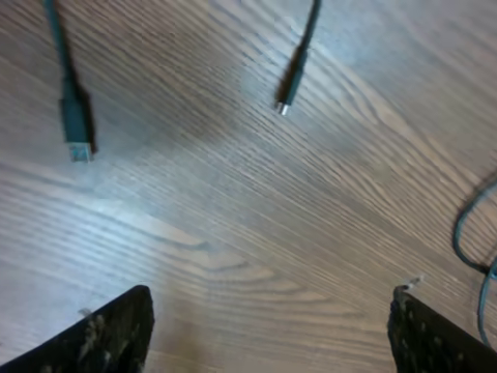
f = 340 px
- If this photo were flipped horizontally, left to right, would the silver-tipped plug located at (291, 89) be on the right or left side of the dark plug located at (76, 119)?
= left
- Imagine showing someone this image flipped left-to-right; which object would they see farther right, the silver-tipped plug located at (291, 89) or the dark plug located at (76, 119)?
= the dark plug
